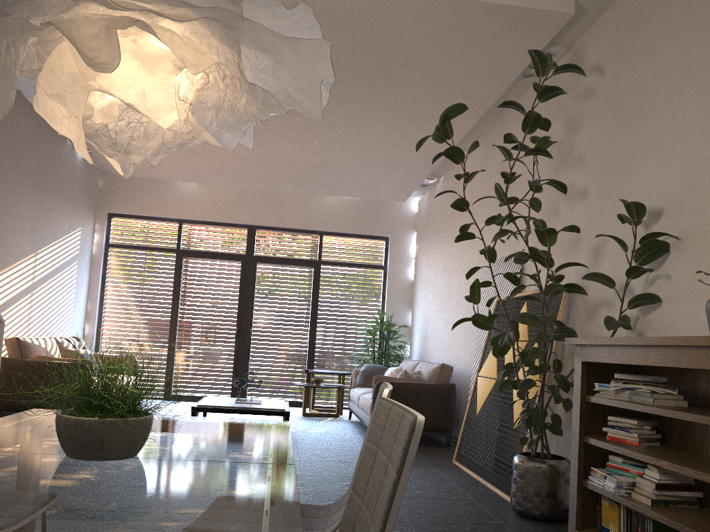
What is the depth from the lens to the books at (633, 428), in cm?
337.1
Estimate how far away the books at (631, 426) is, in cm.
336.5
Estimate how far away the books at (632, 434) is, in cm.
336.1
